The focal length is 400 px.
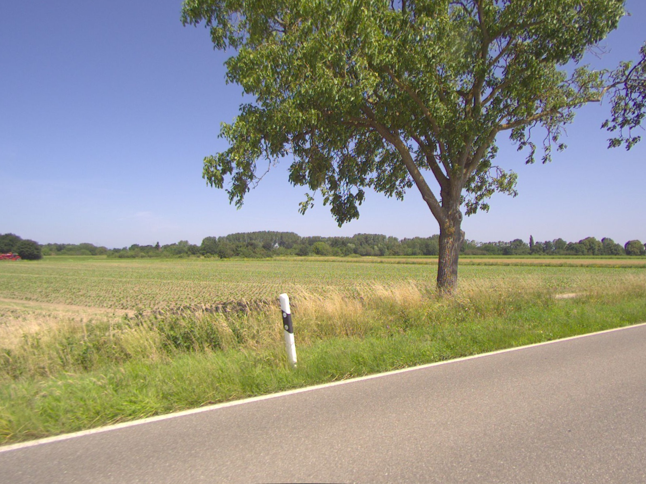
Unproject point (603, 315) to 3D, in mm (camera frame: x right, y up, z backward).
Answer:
(6426, -1626, -9382)

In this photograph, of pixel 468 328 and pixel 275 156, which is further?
pixel 275 156

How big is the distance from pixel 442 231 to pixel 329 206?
11.1 feet

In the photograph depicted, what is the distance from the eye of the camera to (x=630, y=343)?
6.96 m

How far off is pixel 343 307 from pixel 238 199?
10.4 feet

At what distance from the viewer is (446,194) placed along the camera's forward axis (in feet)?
38.4

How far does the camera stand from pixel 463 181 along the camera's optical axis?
13555mm

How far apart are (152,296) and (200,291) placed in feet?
13.6

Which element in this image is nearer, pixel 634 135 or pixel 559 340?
pixel 559 340

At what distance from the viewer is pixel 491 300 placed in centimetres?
1054

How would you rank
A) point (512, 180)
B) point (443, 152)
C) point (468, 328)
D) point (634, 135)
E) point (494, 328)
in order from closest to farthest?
point (494, 328) → point (468, 328) → point (443, 152) → point (634, 135) → point (512, 180)

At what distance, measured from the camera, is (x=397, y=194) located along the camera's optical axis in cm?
1200

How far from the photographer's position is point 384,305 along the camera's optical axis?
992 centimetres

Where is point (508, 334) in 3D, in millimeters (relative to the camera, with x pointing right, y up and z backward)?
(3307, -1596, -7243)

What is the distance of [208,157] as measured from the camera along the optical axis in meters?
8.69

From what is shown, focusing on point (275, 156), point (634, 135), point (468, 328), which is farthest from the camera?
point (634, 135)

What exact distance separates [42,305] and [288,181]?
510 inches

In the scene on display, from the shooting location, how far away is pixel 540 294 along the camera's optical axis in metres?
11.6

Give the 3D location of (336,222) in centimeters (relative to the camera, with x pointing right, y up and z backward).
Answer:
(39, 55, -1177)

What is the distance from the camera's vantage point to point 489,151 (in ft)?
44.8

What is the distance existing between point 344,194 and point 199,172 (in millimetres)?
4435

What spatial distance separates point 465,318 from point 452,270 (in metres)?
3.04

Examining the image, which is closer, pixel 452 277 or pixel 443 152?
pixel 443 152
